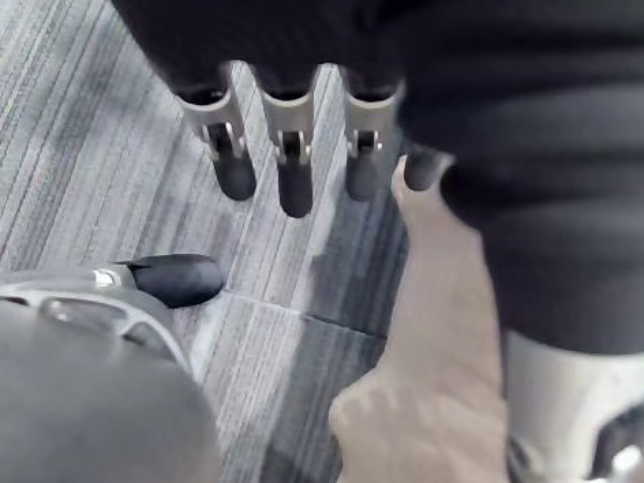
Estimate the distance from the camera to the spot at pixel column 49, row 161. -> Roughly 0.535 meters
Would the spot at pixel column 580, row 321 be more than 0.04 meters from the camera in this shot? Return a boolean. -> True
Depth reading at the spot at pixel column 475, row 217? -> Roughly 0.065 meters
